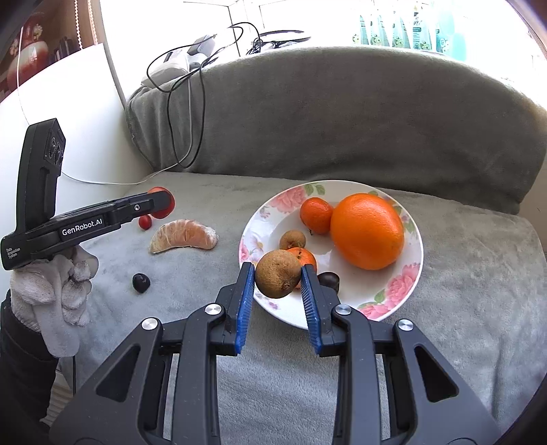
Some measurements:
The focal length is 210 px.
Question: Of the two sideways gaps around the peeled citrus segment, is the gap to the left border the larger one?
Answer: no

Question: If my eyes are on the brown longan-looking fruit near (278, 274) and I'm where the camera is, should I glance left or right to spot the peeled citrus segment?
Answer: left

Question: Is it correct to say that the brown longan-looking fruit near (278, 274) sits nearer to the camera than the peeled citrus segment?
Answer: yes

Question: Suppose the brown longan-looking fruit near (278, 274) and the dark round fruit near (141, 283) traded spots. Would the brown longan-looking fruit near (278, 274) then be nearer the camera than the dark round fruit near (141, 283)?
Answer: no

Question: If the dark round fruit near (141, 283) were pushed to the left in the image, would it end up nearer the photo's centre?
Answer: no

